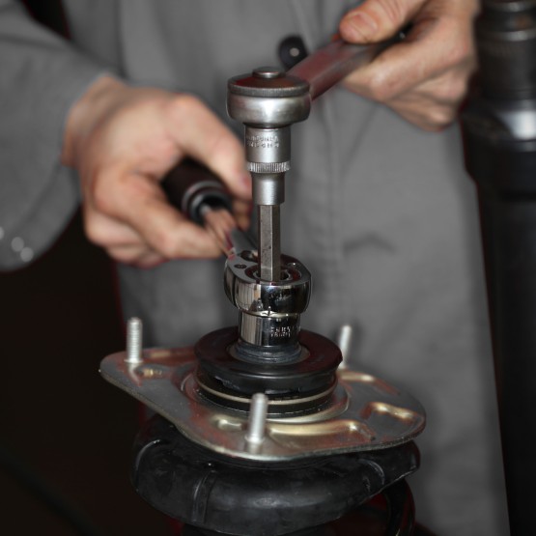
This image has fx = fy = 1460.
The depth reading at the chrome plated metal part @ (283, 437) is 27.7in.
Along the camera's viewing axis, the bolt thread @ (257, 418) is 27.1in out.
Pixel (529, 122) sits 25.2in from the camera.
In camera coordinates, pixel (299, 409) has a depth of 28.5in.
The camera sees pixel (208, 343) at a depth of 29.6in.
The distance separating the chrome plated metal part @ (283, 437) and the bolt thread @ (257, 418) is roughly 0.8in.
